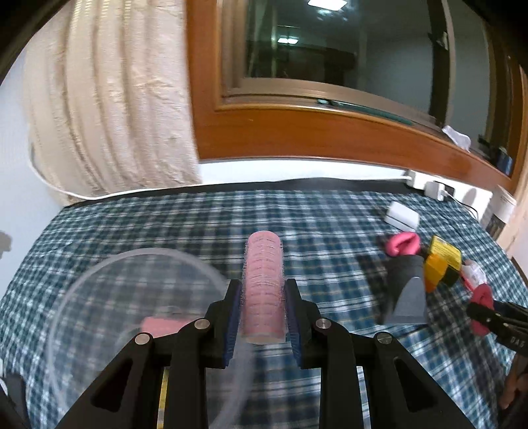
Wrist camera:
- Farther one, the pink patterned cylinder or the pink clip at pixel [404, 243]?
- the pink clip
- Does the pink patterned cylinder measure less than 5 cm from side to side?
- yep
